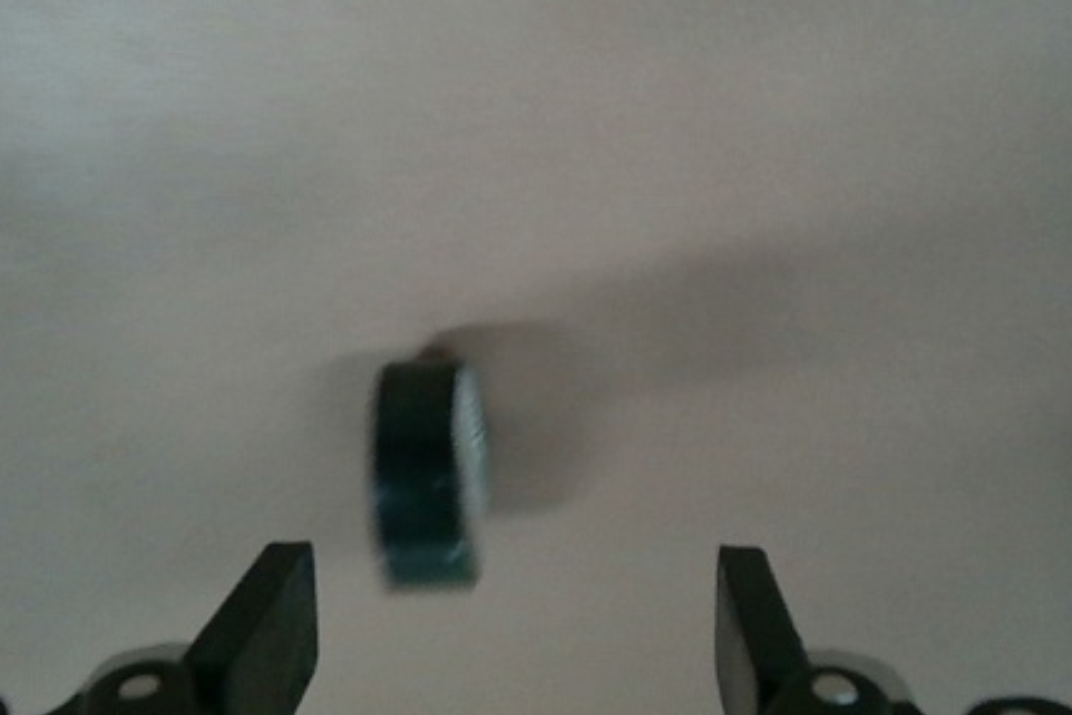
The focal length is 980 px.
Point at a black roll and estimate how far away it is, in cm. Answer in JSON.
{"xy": [429, 474], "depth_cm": 20.0}
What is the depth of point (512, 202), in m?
0.23
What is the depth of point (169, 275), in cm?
23.5
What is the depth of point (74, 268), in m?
0.23
